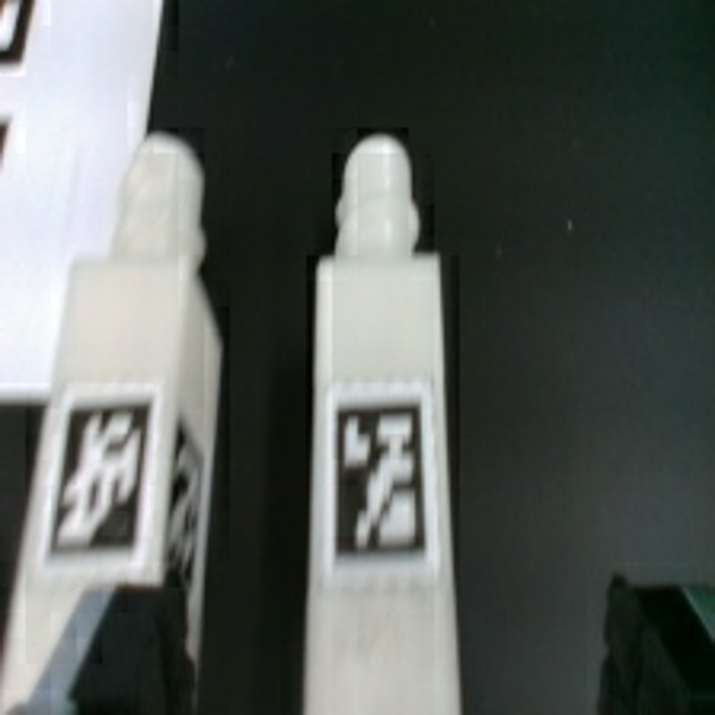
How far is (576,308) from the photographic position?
15.7cm

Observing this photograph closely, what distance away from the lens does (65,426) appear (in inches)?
4.53

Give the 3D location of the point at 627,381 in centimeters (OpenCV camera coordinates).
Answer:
(7.9, 0.5, 15.1)

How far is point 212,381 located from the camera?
0.145 meters

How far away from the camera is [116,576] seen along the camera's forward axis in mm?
106

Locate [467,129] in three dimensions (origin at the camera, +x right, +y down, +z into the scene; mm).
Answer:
(36, -43, 173)

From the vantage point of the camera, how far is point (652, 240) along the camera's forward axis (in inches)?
6.39

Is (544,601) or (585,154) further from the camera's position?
(585,154)

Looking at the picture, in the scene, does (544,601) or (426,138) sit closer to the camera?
(544,601)

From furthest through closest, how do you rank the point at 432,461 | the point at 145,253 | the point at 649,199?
1. the point at 649,199
2. the point at 145,253
3. the point at 432,461

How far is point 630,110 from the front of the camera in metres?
0.174

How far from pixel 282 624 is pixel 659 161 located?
0.147 metres

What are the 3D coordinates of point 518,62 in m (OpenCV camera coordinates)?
(0.055, -0.058, 0.179)

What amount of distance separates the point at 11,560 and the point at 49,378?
3.1cm

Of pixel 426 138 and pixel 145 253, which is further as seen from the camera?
pixel 426 138

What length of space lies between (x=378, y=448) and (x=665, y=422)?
0.299 ft

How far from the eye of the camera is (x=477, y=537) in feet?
0.458

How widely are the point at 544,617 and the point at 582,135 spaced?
0.093 m

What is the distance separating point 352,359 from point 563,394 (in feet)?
0.226

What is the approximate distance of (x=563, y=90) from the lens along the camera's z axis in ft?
0.578

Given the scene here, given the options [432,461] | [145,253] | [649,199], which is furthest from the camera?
[649,199]

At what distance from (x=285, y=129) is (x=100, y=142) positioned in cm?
6.3

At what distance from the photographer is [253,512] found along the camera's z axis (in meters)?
0.141
